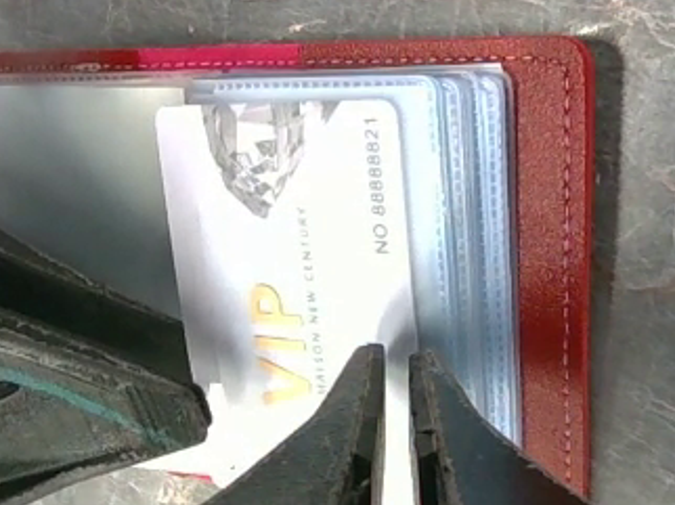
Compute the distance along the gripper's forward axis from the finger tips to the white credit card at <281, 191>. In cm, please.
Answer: 2.8
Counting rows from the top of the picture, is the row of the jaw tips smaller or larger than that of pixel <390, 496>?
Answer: smaller
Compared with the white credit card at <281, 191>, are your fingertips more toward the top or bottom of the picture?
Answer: bottom
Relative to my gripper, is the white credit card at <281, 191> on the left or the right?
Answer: left
